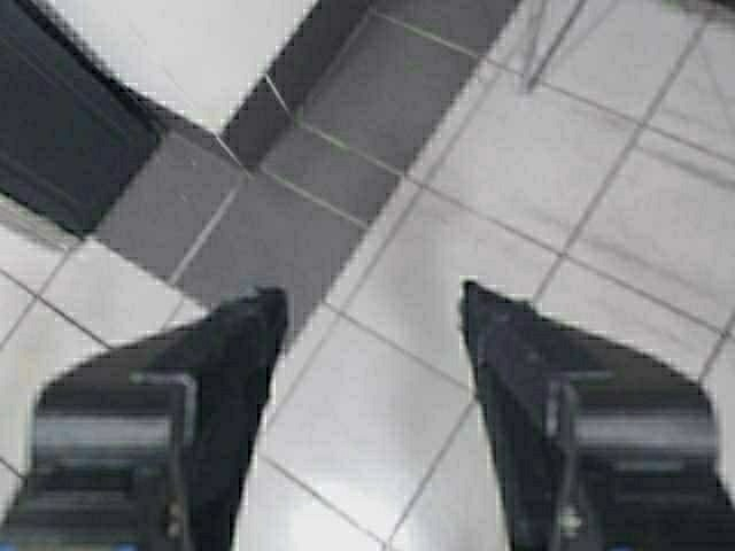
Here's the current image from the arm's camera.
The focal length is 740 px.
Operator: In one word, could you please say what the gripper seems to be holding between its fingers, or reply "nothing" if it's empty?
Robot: Nothing
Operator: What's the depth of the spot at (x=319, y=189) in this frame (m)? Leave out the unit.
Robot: 1.40
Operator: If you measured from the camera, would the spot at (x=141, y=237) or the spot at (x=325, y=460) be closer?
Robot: spot at (x=325, y=460)
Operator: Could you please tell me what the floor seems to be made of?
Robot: The floor seems to be made of smooth tiles.
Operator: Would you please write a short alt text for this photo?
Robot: Two dark gripper fingers reach over a floor of pale tiles with a dark grey band.
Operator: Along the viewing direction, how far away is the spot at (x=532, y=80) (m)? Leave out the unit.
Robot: 1.40
